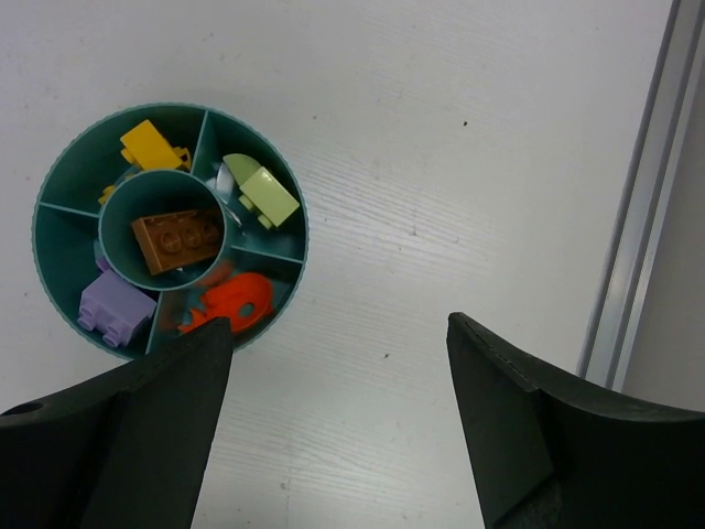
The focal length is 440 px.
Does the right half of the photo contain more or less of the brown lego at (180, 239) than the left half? less
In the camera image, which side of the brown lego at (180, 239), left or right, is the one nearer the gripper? right
